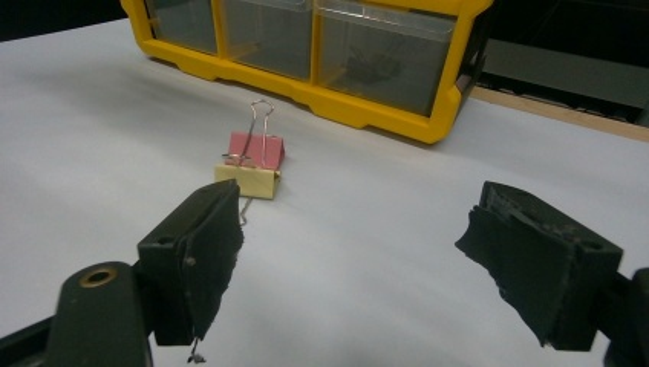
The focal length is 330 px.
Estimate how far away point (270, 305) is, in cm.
17.2
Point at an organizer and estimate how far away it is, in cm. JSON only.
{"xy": [375, 60], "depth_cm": 28.4}
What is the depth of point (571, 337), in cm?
6.7
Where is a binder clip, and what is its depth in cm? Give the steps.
Pixel: (253, 158)
Endpoints: (231, 137), (281, 161)
Span in the image = √((281 - 231)² + (161 - 137)²) = 55 px
Actual span ≈ 4.4 cm
Depth = focal length · actual span / span in the image = 330 · 4.4 / 55 = 26.4 cm
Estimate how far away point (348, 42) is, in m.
0.29
